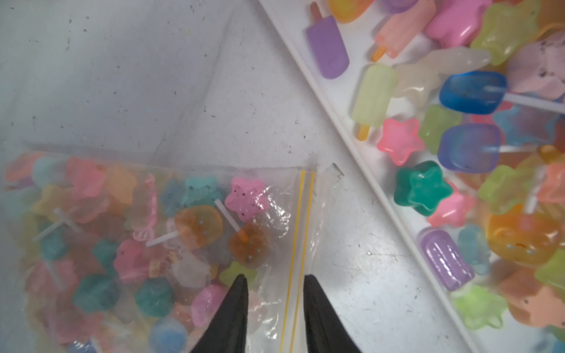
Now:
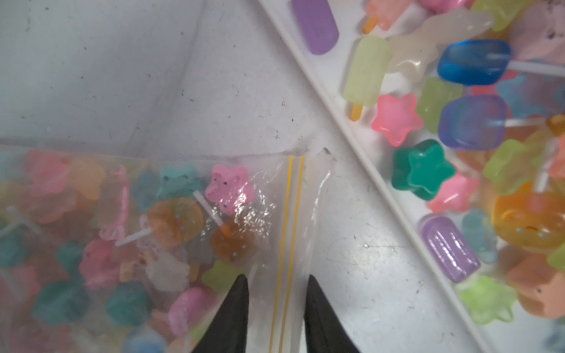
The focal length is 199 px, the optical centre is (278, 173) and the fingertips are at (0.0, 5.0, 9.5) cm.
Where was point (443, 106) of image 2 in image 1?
[443, 131]
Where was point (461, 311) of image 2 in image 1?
[455, 316]
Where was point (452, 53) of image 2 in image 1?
[453, 84]
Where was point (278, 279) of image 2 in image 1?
[289, 282]
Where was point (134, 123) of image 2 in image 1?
[160, 135]
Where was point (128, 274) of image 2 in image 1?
[156, 271]
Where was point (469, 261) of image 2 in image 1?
[464, 271]
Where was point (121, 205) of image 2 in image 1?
[151, 210]
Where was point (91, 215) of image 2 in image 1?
[124, 218]
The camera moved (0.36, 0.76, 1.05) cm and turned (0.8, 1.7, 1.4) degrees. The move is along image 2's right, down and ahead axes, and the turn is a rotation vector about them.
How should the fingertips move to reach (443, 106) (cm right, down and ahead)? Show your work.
Same point in image 1: (443, 131)
Lens distortion: small
Without the rotation = (443, 131) rotated by (-0.8, -1.7, -1.4) degrees = (432, 131)
Disparity in y = 131 - 106 = 25 px
Pixels from centre = 131 - 173 = -42 px
Depth = (focal length × move down - pixels from centre × move ahead) / disparity = (199 × 0.76 - (-42) × 1.05) / 25 = (151.24 - (-44.1)) / 25 = 195.34 / 25 = 7.8 cm
Right of the camera = (x - centre x) × depth / focal length = (443 - 278) × 7.8 / 199 = 6.5 cm
Down from the camera = (y - centre y) × depth / focal length = (106 - 173) × 7.8 / 199 = -2.6 cm
Offset = (right, down, depth) - fingertips = (6.5, -2.6, 7.8) - (0.0, 5.0, 9.5) = (6.5, -7.6, -1.7) cm
Between the fingers? no
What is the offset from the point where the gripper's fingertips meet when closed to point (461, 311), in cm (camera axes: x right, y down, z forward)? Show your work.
Same point in image 1: (455, 316)
Lens distortion: small, but non-square pixels can throw off triangulation
Estimated depth ≈ 9.0 cm
Right of the camera ≈ 8.4 cm
Down from the camera ≈ 5.9 cm
Offset = (right, down, depth) - fingertips = (8.4, 5.9, 9.0) - (0.0, 5.0, 9.5) = (8.4, 0.9, -0.5) cm
Between the fingers? no
